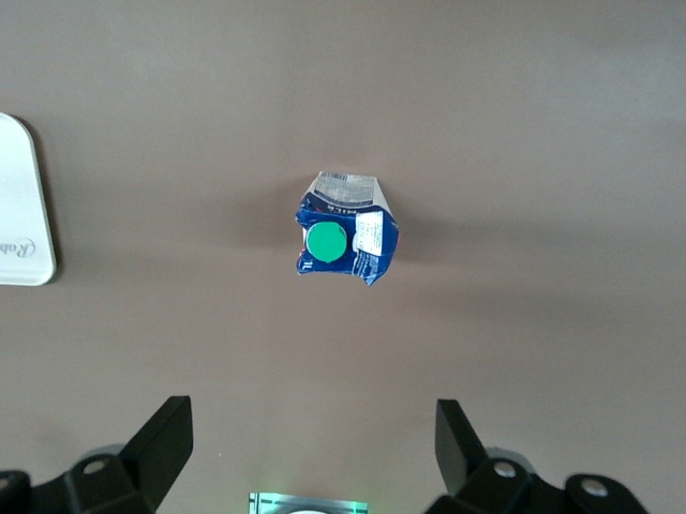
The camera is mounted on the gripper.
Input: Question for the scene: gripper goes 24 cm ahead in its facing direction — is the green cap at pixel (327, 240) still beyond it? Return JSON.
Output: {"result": false}
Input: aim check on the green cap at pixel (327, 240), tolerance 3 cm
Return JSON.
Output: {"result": false}
